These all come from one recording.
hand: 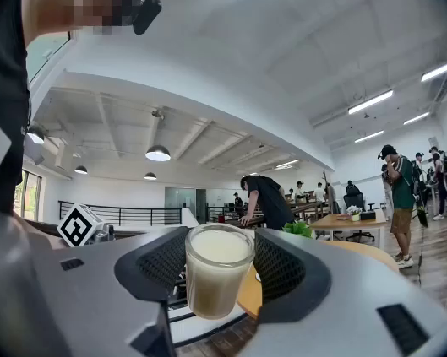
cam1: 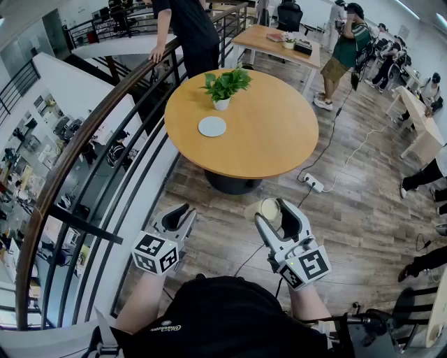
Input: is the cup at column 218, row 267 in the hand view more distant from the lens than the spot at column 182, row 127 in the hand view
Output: no
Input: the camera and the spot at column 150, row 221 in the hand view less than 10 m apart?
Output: yes
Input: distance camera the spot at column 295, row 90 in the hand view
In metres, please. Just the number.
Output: 2.46
